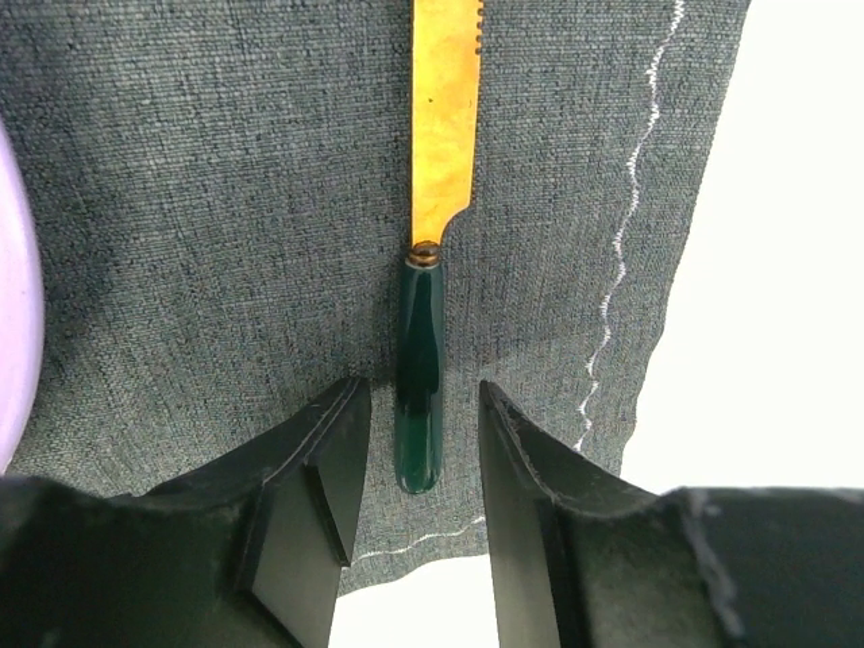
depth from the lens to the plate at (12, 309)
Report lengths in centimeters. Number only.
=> 8.6
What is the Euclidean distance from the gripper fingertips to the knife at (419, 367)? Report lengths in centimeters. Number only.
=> 0.6
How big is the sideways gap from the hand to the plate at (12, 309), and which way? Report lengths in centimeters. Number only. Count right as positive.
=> -6.5
